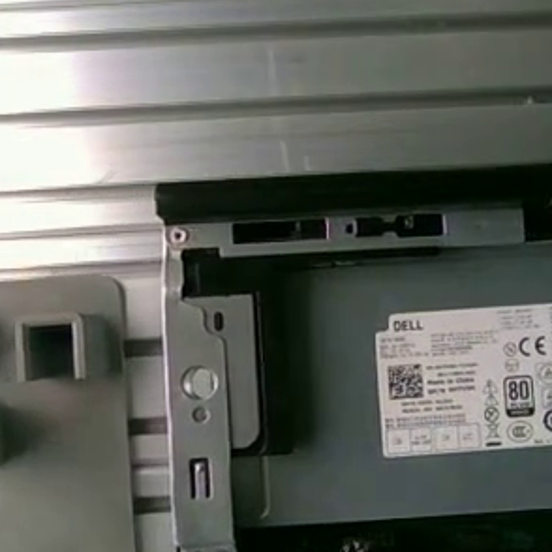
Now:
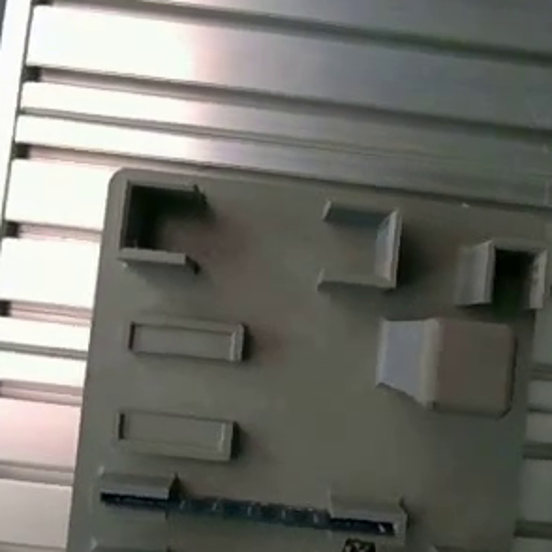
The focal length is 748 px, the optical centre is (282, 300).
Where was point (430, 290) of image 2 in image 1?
[6, 368]
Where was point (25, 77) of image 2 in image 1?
out of view
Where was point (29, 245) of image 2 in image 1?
out of view
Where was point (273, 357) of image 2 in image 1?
out of view
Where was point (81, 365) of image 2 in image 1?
out of view
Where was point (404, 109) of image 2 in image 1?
out of view
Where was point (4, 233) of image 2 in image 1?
out of view
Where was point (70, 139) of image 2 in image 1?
out of view
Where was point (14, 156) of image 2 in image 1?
out of view
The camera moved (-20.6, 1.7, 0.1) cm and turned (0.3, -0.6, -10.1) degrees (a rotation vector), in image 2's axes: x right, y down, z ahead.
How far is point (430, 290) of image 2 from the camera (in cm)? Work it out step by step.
Match in image 1: (6, 368)
Lens distortion: small
Corrected for the turn = (6, 368) rotated by (-0.3, 0.6, 10.1) degrees = (7, 323)
Shift in x = 7 - 430 = -423 px
Pixels from centre = 7 - 282 = -275 px
Depth = (focal length · move right - pixels from centre · move ahead) / shift = (748 · (-20.6) - (-275) · 0.1) / (-423) = (-15408.8 - (-27.5)) / (-423) = -15381.3 / (-423) = 36.4 cm
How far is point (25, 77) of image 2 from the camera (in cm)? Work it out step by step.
Match in image 1: out of view, so can't triangulate
Depth ≈ 37.8 cm
